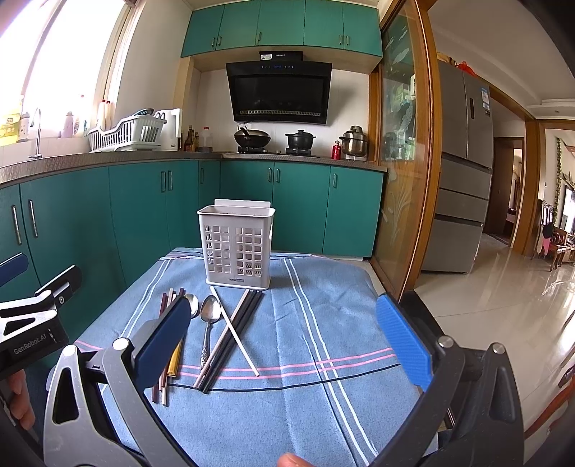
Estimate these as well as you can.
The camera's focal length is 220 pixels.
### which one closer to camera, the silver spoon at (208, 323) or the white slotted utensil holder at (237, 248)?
the silver spoon

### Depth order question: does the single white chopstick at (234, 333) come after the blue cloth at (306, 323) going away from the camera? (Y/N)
N

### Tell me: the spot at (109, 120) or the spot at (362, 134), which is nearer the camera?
the spot at (109, 120)

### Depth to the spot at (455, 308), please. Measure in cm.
110.6 centimetres

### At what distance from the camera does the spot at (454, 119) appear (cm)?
117.7 centimetres

